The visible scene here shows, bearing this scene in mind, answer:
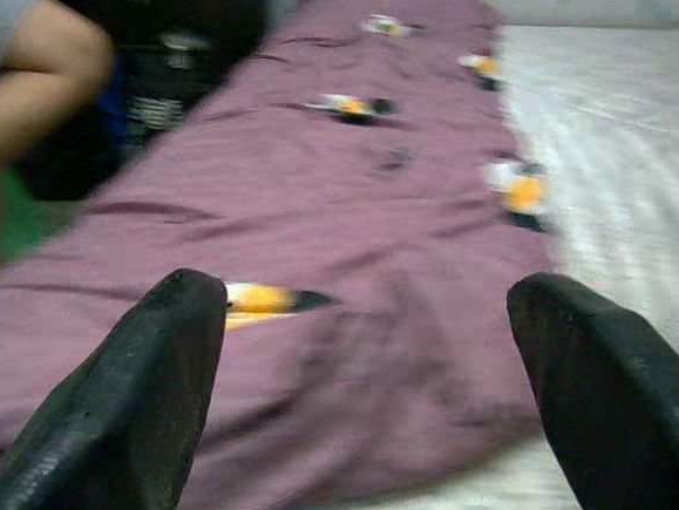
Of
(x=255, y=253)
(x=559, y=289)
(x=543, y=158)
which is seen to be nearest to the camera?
(x=559, y=289)

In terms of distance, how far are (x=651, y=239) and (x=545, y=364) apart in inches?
18.94

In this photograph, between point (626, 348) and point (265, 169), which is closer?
point (626, 348)

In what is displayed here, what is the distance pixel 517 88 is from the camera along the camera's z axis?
0.87 metres

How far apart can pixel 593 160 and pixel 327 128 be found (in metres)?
0.36

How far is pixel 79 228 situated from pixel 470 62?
0.70 m

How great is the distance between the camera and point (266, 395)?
9.37 inches

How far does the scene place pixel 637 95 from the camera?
2.729 ft

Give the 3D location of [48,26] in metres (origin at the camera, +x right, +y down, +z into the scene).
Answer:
(-0.511, -0.401, 0.835)

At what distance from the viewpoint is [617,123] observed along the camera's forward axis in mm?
730

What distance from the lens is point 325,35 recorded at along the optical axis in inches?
40.69

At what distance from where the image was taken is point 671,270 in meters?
0.45

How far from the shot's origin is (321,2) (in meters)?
1.15

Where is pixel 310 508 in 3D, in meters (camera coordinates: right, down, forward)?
(-0.016, 0.136, 0.256)

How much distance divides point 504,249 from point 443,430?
212 millimetres

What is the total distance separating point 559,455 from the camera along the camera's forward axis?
83 millimetres

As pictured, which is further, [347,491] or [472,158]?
[472,158]

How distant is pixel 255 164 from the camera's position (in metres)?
0.59

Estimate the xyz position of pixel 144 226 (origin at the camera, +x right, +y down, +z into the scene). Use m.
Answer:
(-0.194, -0.028, 0.474)

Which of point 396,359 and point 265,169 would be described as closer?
point 396,359

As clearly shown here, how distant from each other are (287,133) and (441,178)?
0.25 meters

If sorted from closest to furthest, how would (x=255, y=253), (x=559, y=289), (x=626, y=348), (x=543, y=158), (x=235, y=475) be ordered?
(x=626, y=348) < (x=559, y=289) < (x=235, y=475) < (x=255, y=253) < (x=543, y=158)

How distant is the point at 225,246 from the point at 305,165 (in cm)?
19.0
